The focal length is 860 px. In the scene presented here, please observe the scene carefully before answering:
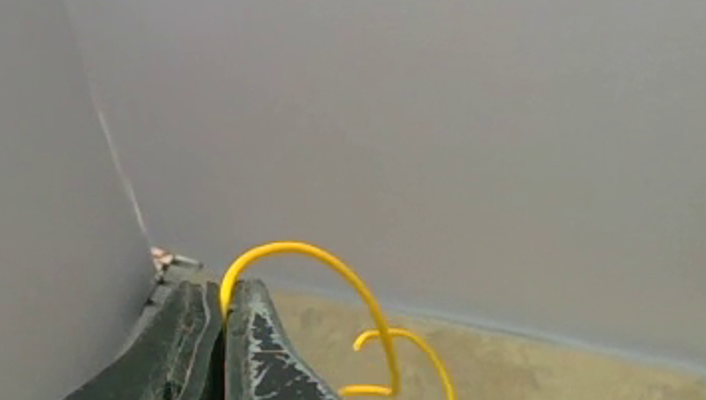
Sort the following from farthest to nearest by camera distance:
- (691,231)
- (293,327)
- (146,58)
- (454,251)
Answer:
(293,327) → (454,251) → (146,58) → (691,231)

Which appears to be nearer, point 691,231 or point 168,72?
point 691,231

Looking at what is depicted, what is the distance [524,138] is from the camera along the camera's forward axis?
0.670m

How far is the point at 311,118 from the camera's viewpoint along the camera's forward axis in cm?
72.6

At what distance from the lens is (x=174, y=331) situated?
112 mm

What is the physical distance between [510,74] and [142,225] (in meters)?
0.466

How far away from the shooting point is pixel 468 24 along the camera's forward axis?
24.12 inches

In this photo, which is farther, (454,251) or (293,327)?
(293,327)

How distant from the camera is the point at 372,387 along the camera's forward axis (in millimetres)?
803

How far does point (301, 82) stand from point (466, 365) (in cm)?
30.9

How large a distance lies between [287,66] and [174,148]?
18.0cm

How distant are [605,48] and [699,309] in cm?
26.7

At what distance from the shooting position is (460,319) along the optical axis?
849 mm

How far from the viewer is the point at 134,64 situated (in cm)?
74.9

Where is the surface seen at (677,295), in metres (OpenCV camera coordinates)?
(0.265, 0.077, 0.738)

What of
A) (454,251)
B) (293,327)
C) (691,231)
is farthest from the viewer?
(293,327)

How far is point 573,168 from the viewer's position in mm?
674

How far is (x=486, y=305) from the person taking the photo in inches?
32.58

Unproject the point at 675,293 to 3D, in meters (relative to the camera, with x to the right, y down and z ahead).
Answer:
(0.263, 0.076, 0.736)

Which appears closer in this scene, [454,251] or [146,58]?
[146,58]

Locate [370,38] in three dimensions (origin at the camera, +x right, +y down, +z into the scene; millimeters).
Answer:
(12, -122, 646)

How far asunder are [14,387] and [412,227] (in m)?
0.385

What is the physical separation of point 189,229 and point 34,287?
0.621 feet
